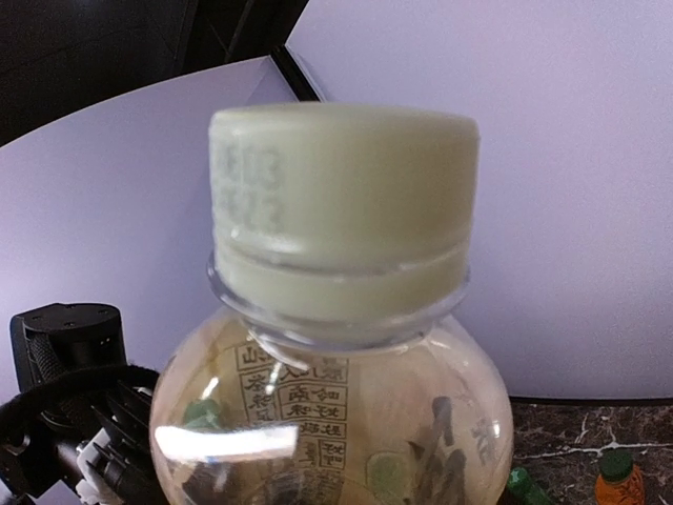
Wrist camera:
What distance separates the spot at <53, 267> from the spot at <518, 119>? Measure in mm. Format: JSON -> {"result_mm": 746}
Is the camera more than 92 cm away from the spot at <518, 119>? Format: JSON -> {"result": false}
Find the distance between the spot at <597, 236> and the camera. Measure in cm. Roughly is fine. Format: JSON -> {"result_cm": 41}
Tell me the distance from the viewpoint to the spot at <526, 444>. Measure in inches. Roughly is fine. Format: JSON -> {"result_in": 20}
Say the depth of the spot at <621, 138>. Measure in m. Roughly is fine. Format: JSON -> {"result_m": 0.33}
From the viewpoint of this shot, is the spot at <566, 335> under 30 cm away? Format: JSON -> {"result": false}
